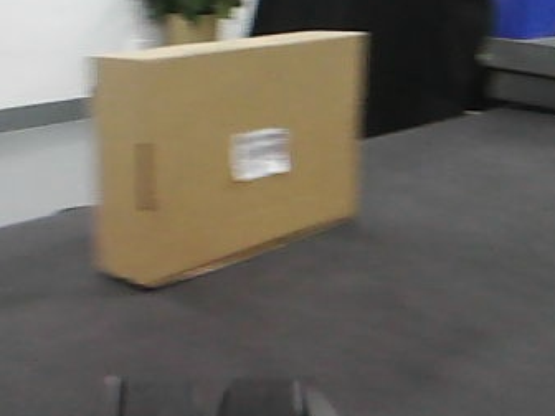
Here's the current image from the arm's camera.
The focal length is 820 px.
Can you tell how far the grey conveyor belt near x=540, y=276 is from the camera?
[a] 132.7 cm
[b] 260.1 cm
[c] 34.5 cm
[d] 67.7 cm

d

How much more distant from the viewpoint is the surface at x=347, y=179 than the surface at x=336, y=327?
[a] 16.6 cm
[b] 7.8 cm
[c] 35.4 cm
[d] 3.7 cm

a

What is the distance between the grey conveyor belt near x=540, y=276 and the package near x=227, y=151, measured point to point?
[a] 15.1 cm
[b] 26.9 cm

b

Hey, which is nearer the camera, the surface at x=360, y=190 or the package near x=227, y=151?
[a] the package near x=227, y=151
[b] the surface at x=360, y=190

a

